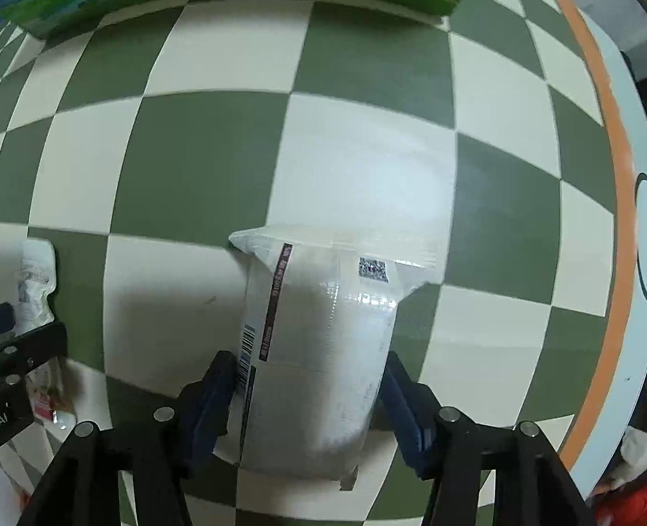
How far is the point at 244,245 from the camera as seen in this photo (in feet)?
0.314

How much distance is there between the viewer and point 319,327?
0.086 m

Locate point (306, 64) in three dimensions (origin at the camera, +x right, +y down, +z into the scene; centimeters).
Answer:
(-0.5, -8.0, 9.7)

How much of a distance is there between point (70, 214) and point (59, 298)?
1.61 inches

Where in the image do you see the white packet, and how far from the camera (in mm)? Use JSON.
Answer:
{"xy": [321, 357], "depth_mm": 85}

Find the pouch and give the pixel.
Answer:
(36,282)

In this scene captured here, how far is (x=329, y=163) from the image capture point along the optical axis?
0.100 metres

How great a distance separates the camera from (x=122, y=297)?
0.315 feet

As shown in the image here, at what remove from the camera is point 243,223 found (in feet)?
0.324

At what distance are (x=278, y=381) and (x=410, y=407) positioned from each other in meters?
0.042

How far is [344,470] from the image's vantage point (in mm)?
86

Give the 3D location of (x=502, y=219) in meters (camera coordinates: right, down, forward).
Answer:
(0.075, -0.019, 0.104)

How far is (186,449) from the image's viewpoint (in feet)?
0.190

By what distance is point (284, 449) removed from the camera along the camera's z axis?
84 mm

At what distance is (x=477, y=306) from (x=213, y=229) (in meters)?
0.106

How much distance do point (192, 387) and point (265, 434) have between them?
0.030 meters
